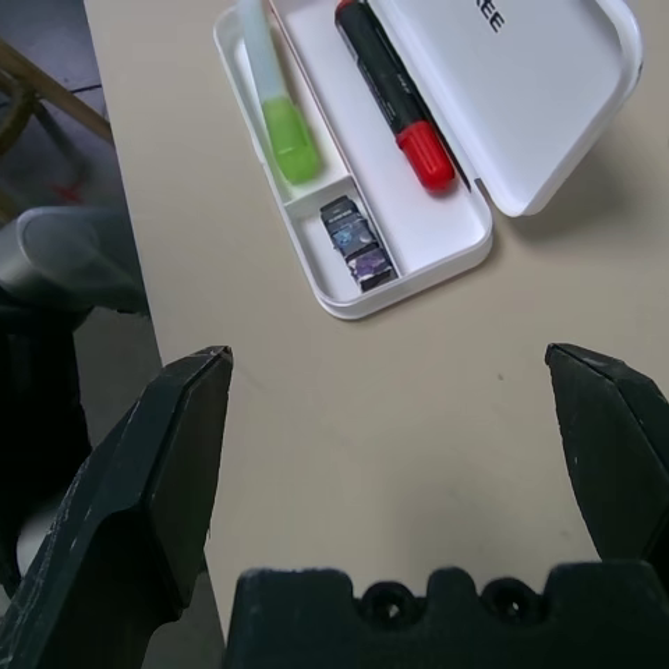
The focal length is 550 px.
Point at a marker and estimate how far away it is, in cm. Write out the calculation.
Pixel: (399, 98)
Opposite edges: (378, 103), (413, 85)
Span in pixels = √((413 - 378)² + (103 - 85)²) = 39 px
Real span ≈ 1.9 cm
Distance = focal length × real span / span in pixels = 550 × 1.9 / 39 = 26.8 cm
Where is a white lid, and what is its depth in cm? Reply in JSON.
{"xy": [521, 80], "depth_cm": 21.4}
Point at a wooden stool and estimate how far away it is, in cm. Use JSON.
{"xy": [17, 84], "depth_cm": 107.0}
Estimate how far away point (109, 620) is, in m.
0.073
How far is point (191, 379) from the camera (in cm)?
10.0
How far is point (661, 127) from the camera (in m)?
0.249
